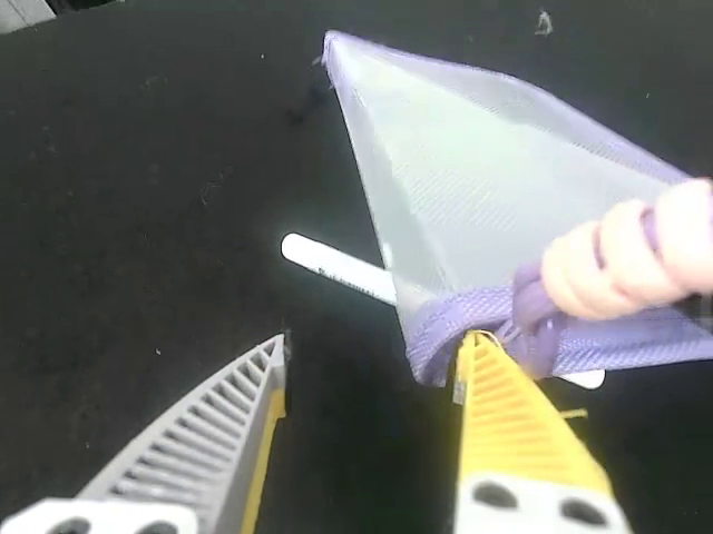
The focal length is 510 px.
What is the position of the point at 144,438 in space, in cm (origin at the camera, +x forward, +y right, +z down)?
(9.1, -3.6, 3.2)

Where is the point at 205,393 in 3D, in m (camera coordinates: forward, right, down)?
(0.105, -0.029, 0.027)

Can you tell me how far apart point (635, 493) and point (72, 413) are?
8.29 inches

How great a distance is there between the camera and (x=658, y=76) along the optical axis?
0.32m

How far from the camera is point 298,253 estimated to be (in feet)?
0.78

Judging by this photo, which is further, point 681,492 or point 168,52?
point 168,52

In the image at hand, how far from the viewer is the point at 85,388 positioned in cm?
20.3

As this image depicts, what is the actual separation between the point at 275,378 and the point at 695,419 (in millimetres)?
175

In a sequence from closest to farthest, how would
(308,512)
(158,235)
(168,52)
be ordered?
(308,512)
(158,235)
(168,52)

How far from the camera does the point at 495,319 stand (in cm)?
13.5

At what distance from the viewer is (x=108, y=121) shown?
0.967 feet

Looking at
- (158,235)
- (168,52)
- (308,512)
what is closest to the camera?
(308,512)

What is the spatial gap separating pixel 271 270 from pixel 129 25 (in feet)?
0.77

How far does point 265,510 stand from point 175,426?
0.10m

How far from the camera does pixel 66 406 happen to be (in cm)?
19.9

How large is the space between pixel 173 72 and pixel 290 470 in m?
0.25

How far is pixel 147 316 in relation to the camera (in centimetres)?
22.2

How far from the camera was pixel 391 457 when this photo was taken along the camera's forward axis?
18.8 cm

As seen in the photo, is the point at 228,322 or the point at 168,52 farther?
the point at 168,52

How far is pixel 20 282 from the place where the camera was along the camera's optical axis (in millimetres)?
232

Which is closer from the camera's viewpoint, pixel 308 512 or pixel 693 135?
pixel 308 512

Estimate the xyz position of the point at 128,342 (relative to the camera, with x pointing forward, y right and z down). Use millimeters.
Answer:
(214, -91, 35)

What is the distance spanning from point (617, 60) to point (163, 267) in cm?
30.9
